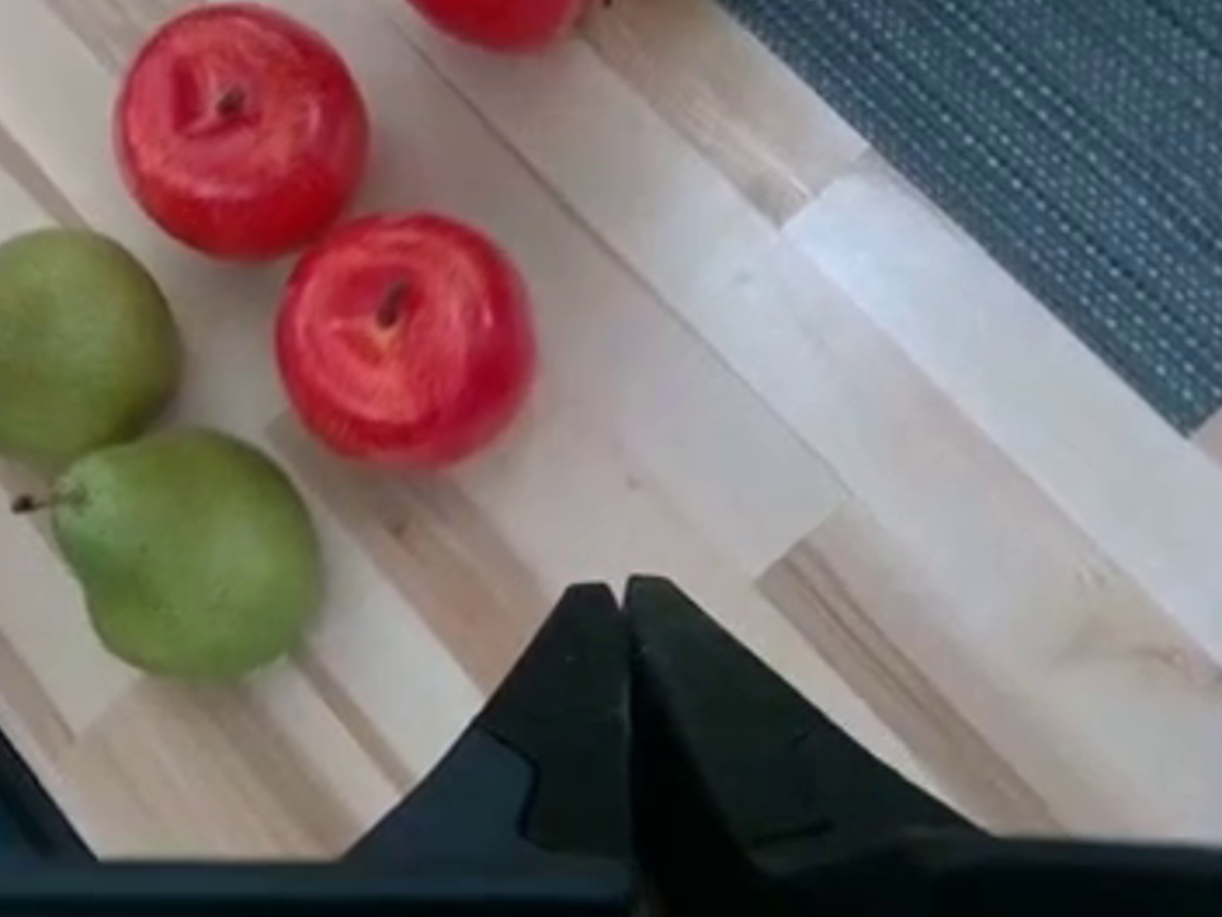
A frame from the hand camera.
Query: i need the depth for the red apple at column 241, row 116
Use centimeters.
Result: Around 34.6 cm.
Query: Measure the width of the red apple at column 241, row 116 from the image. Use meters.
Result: Around 0.077 m.
